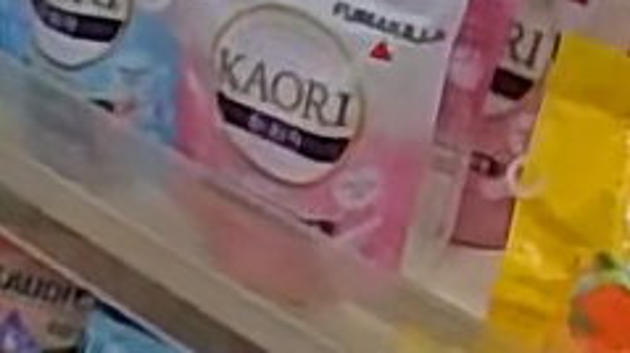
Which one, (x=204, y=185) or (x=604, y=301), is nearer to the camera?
(x=604, y=301)

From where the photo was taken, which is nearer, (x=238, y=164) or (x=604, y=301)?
(x=604, y=301)

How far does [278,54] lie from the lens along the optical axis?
546 mm

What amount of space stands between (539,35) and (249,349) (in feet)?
0.542

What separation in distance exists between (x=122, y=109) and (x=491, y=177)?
152 mm

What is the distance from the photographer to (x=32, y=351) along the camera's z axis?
756 millimetres

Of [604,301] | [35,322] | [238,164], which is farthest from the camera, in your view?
[35,322]

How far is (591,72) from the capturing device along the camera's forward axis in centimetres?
51.0

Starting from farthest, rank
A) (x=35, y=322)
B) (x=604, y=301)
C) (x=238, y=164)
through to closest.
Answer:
(x=35, y=322) > (x=238, y=164) > (x=604, y=301)

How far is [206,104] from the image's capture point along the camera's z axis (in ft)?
1.902

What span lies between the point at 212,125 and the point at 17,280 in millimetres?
225

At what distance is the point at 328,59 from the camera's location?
1.769 feet

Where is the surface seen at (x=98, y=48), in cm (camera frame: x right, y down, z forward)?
(-8.8, -5.2, 62.4)

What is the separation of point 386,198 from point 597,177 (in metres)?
0.084

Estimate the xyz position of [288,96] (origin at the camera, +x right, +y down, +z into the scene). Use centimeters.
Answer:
(-0.9, -2.9, 55.0)

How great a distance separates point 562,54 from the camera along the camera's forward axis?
1.690ft

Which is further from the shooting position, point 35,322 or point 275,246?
point 35,322

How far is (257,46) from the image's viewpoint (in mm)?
550

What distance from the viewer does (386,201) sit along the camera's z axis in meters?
0.564

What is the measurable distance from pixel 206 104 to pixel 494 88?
0.115 metres

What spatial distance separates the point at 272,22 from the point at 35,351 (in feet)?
0.927

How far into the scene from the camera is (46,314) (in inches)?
29.57

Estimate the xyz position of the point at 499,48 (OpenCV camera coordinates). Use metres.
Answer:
(0.070, -0.048, 0.593)
